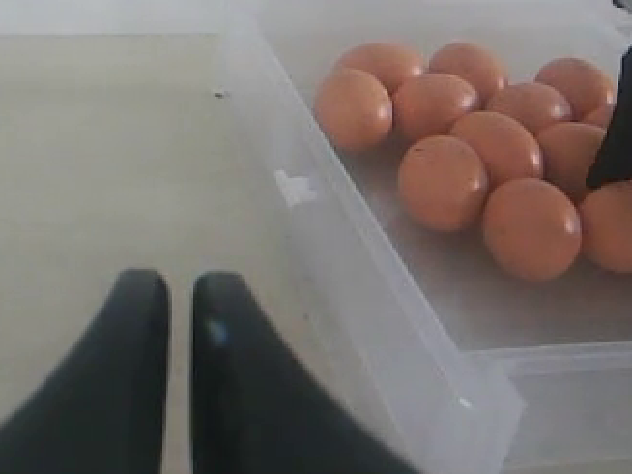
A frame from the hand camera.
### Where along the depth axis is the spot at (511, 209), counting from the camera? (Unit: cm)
43.1 cm.

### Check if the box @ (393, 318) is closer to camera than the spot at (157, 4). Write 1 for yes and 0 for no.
1

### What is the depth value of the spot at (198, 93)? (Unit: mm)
592 mm.

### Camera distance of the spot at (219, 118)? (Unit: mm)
566 mm.

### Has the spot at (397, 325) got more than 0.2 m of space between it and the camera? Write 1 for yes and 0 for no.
1

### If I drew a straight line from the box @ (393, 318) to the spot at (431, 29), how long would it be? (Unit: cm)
28.7 cm.

